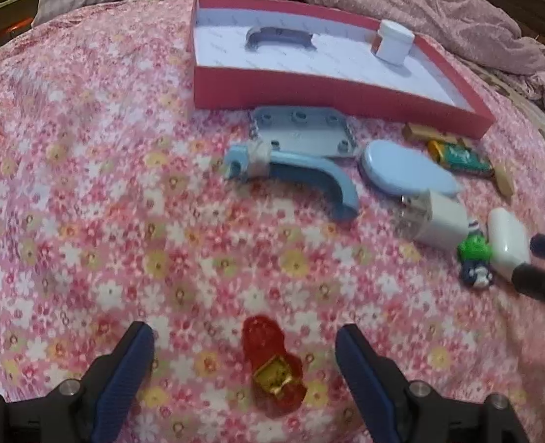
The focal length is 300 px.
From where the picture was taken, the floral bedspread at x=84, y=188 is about 0.142 m away.
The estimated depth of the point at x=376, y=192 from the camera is 0.177 m.
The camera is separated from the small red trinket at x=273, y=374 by 0.104 m.
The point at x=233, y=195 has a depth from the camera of 0.157 m.
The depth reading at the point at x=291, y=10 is 0.276 m.
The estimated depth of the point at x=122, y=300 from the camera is 0.116 m.
